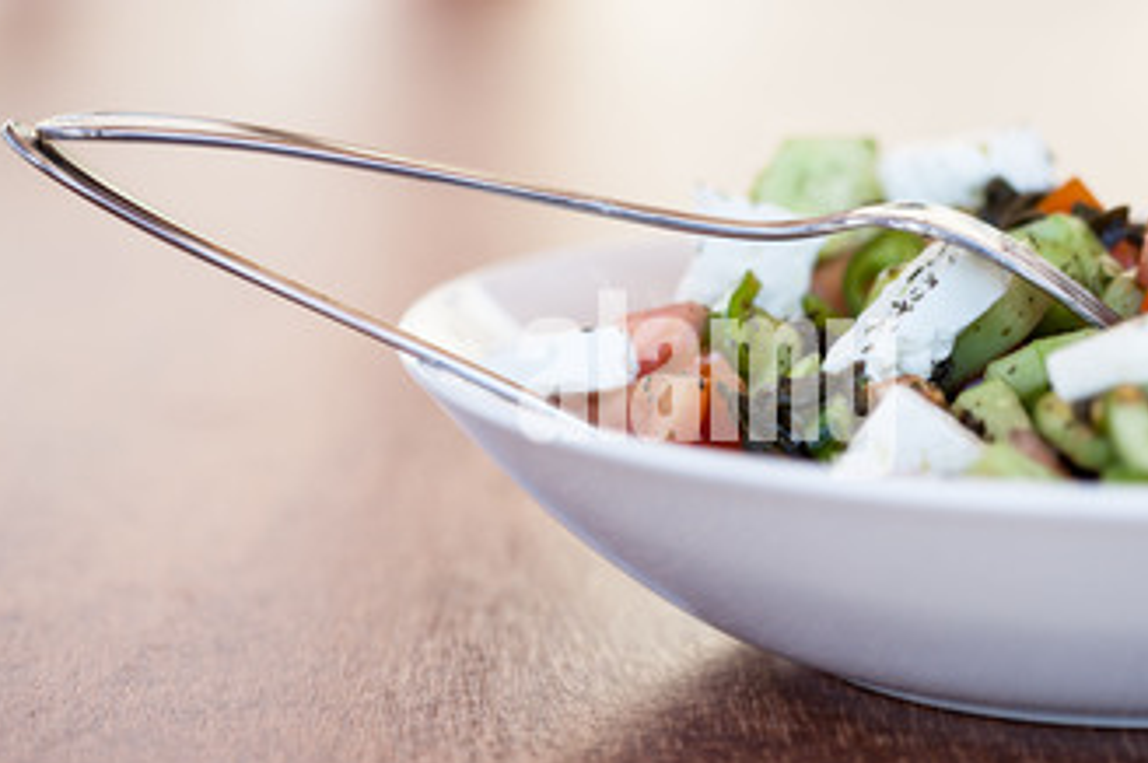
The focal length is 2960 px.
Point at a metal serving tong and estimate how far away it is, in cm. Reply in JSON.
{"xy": [453, 176], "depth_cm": 50.8}
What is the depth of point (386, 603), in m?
0.586
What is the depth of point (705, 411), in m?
0.514
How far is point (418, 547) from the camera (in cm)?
62.9
